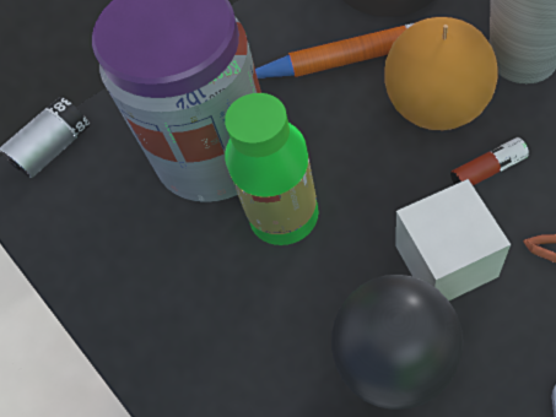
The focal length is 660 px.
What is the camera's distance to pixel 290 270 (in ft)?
1.31

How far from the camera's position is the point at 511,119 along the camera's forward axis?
16.77 inches

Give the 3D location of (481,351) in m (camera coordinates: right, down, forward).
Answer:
(0.112, 0.079, 0.358)

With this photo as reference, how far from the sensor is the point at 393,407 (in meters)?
0.32

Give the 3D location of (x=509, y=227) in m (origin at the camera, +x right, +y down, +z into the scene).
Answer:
(0.141, 0.012, 0.390)

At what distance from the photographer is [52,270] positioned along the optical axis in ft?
1.38

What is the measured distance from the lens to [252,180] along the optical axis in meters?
0.34

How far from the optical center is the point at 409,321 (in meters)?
0.30

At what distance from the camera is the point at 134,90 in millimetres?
335

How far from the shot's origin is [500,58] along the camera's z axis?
1.408 ft

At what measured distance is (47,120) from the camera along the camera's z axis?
1.456ft
